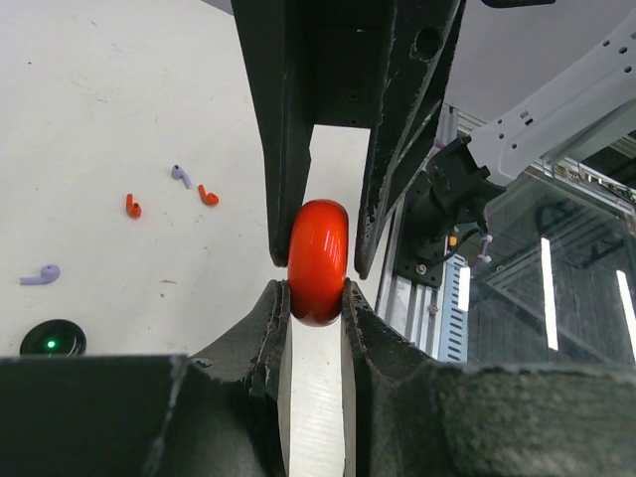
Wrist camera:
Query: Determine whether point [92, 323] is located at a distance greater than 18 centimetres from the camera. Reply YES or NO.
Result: YES.
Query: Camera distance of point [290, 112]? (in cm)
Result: 13.1 centimetres.
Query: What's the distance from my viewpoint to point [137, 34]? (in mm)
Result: 570 millimetres.
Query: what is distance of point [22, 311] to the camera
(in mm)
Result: 356 millimetres.
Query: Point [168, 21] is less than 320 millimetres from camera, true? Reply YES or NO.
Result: NO.
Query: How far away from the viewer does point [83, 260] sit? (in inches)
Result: 15.5 inches.
